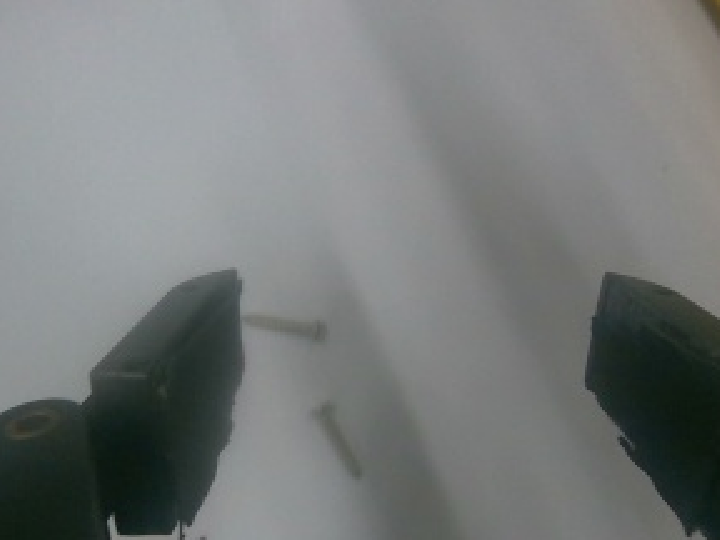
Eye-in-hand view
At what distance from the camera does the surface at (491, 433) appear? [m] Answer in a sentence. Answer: In this image, the depth of the surface at (491, 433) is roughly 0.168 m.
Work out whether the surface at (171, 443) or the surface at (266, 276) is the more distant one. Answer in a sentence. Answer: Between the surface at (266, 276) and the surface at (171, 443), the one that lies farther from the camera is the surface at (266, 276).
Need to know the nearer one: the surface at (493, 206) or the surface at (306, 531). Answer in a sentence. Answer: From the camera's viewpoint, the closer of the surface at (493, 206) and the surface at (306, 531) is the surface at (306, 531).
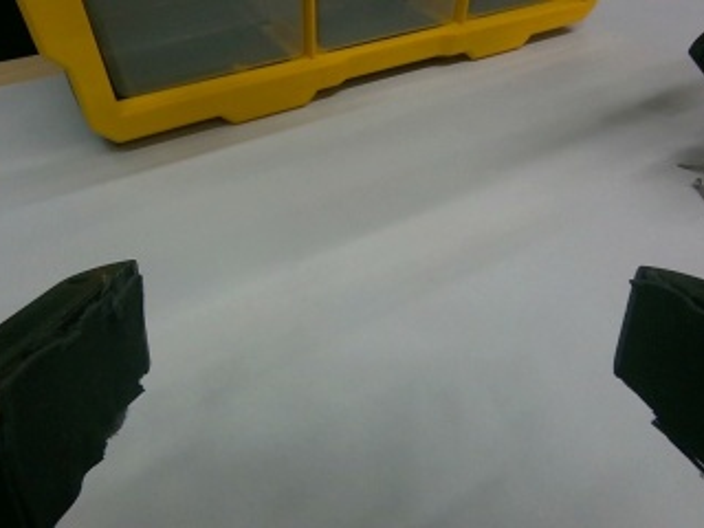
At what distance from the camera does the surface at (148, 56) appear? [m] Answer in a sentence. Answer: In this image, the depth of the surface at (148, 56) is roughly 0.246 m.
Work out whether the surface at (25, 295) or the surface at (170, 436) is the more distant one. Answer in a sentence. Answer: Between the surface at (170, 436) and the surface at (25, 295), the one that lies farther from the camera is the surface at (25, 295).
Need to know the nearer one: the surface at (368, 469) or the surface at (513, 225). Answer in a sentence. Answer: From the camera's viewpoint, the closer of the surface at (368, 469) and the surface at (513, 225) is the surface at (368, 469).
